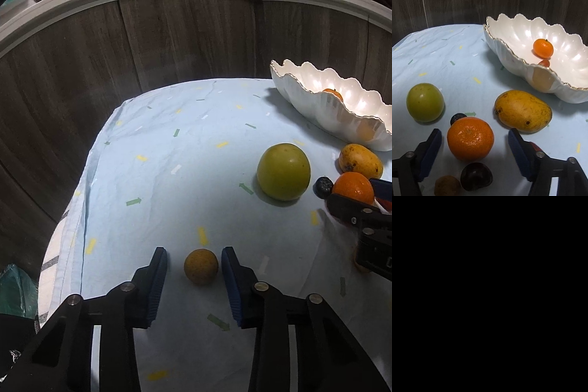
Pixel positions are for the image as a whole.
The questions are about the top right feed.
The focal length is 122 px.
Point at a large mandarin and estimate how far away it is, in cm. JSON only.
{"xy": [470, 138], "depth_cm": 10.1}
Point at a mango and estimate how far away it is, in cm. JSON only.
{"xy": [523, 111], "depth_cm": 11.9}
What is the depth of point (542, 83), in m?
0.122
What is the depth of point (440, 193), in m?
0.077
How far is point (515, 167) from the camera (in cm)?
11.0
